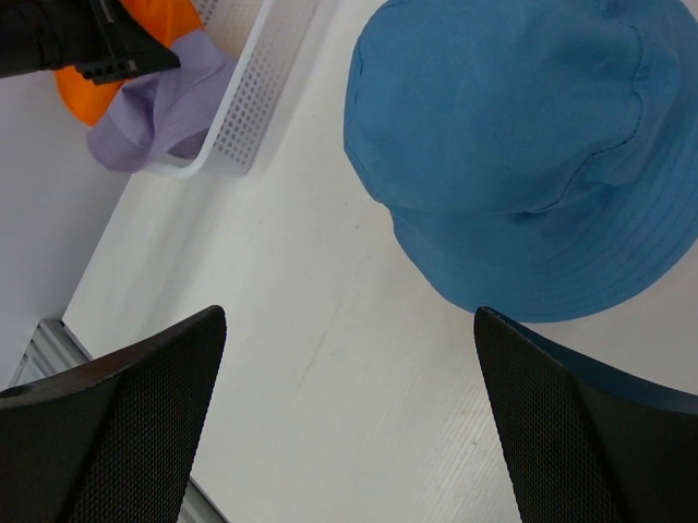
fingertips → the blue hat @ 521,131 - 11 cm
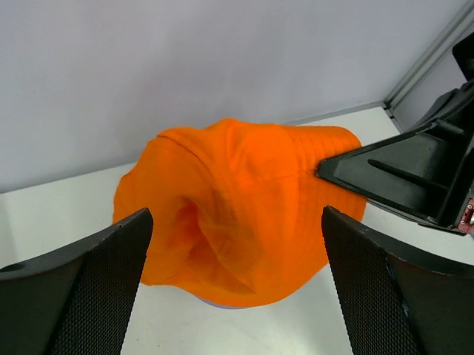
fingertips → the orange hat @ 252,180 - 3 cm
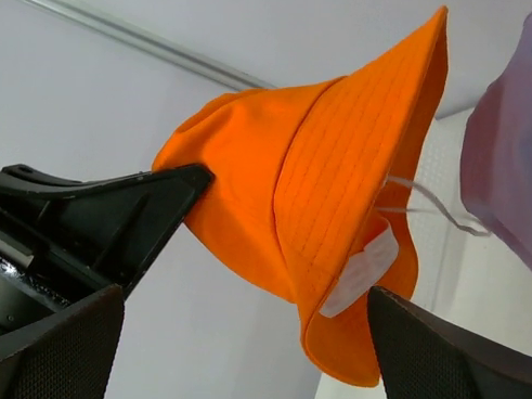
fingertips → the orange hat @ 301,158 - 7 cm
